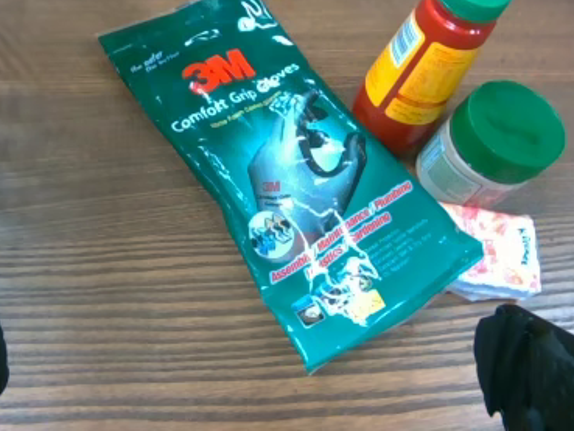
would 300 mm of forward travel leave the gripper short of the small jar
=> nope
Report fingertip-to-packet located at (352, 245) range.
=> 237 mm away.
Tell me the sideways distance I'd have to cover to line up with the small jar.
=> That's 153 mm to the right.
